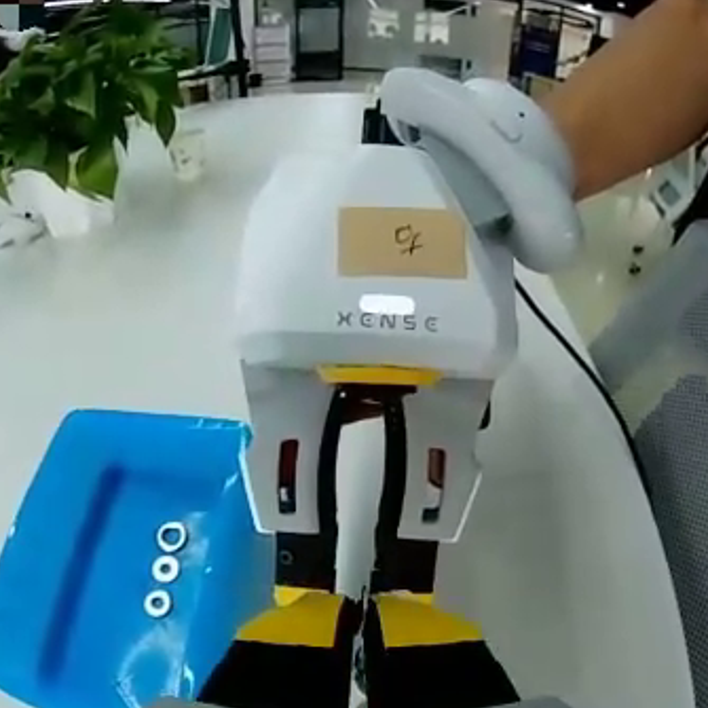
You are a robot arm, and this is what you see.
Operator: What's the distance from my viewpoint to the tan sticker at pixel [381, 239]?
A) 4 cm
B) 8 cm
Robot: B)
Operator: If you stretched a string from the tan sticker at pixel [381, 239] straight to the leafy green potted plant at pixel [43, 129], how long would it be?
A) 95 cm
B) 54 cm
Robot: B)
